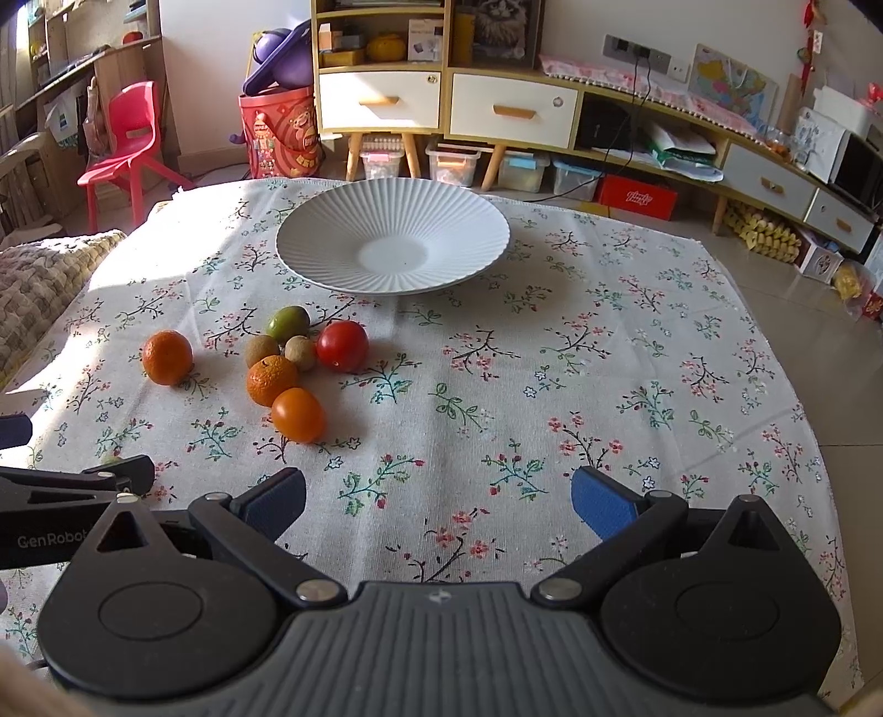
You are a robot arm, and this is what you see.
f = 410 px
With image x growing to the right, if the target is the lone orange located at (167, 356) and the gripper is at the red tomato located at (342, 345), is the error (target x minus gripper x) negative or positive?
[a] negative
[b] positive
a
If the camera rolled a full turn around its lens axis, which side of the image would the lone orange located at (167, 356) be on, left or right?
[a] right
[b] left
b
